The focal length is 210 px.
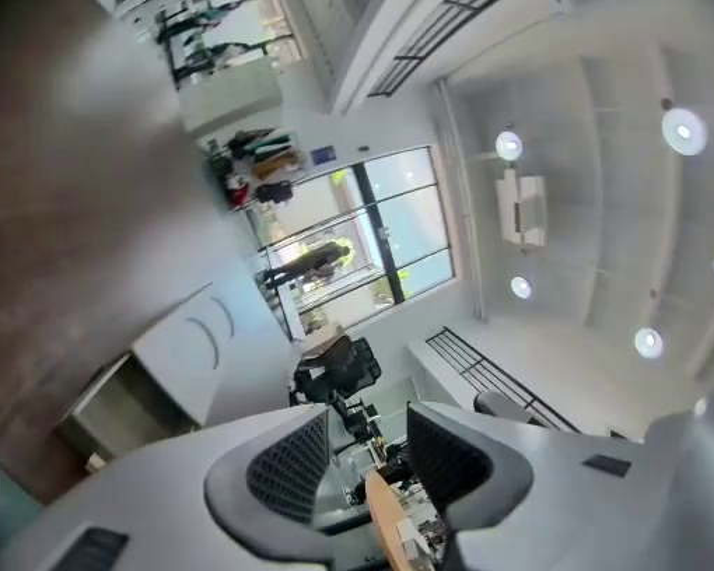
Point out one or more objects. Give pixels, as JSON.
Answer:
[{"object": "box", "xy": [195, 342]}]

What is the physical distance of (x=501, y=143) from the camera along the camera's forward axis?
320.1 centimetres

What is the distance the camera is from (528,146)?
3.485 meters

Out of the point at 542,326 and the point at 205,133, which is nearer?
the point at 205,133

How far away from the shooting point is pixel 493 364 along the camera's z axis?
4229 mm

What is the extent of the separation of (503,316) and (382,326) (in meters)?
3.646

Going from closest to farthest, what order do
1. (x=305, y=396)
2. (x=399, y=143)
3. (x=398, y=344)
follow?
(x=305, y=396) < (x=399, y=143) < (x=398, y=344)

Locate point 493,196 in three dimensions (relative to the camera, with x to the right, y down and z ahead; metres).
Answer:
(3.604, -2.448, 4.867)

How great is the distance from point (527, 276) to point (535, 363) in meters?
2.472

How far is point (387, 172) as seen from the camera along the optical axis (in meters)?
4.604

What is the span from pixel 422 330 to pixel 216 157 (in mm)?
6371

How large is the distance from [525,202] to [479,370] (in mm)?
3848

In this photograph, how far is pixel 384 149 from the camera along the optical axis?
4.206m

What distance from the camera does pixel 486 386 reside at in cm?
393.5

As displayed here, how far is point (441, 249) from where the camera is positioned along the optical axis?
18.494 ft

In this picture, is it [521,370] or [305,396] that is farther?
[521,370]

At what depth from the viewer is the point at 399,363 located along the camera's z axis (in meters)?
5.989

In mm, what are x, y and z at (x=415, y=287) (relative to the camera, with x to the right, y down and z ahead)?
(1612, 48, 5746)
